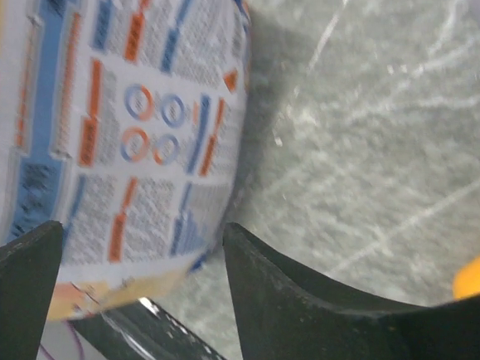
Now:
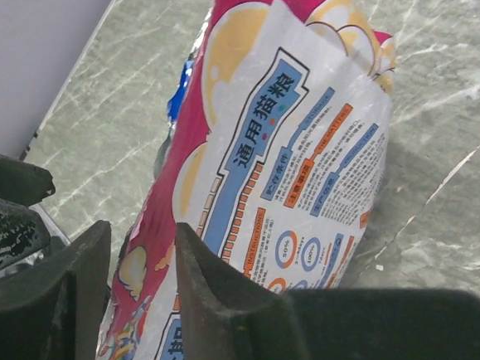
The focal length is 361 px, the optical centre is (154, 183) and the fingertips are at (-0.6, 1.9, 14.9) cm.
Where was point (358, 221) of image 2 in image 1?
[224, 84]
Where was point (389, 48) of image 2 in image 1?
out of view
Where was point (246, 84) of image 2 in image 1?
out of view
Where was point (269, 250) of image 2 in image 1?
[117, 101]
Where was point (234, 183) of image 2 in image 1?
[53, 33]
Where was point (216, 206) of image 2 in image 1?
[42, 56]
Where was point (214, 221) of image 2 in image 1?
[42, 69]
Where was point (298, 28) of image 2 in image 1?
out of view
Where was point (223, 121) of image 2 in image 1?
out of view
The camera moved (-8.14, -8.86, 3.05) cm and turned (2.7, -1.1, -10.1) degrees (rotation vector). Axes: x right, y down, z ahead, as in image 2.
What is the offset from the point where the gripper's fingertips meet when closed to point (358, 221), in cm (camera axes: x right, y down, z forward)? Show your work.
In image 1: (224, 84)
Lens distortion: small
Corrected for the turn = (224, 84) rotated by (-2.7, 1.1, 10.1) degrees = (245, 116)
Disparity in x = 245 - 358 = -113 px
Pixels from centre = 245 - 154 = 91 px
Depth = (focal length * move right - pixels from centre * move ahead) / disparity = (361 * (-8.14) - 91 * 3.05) / (-113) = (-2938.54 - 277.55) / (-113) = -3216.09 / (-113) = 28.5 cm
Right of the camera = (x - centre x) * depth / focal length = (358 - 154) * 28.5 / 361 = 16.1 cm
Down from the camera = (y - centre y) * depth / focal length = (221 - 183) * 28.5 / 361 = 3.0 cm
Offset = (right, down, depth) - fingertips = (16.1, 3.0, 28.5) - (-0.6, 1.9, 14.9) = (16.7, 1.1, 13.6) cm
If I closed now, would that point be between the fingertips? no
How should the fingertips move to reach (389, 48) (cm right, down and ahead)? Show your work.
In image 1: out of view, so can't triangulate
Estimated depth: about 20.7 cm
Right of the camera = (x - centre x) * depth / focal length = (389 - 154) * 20.7 / 361 = 13.5 cm
Down from the camera = (y - centre y) * depth / focal length = (48 - 183) * 20.7 / 361 = -7.7 cm
Offset = (right, down, depth) - fingertips = (13.5, -7.7, 20.7) - (-0.6, 1.9, 14.9) = (14.1, -9.6, 5.8) cm
If I closed now, would that point be between the fingertips? no
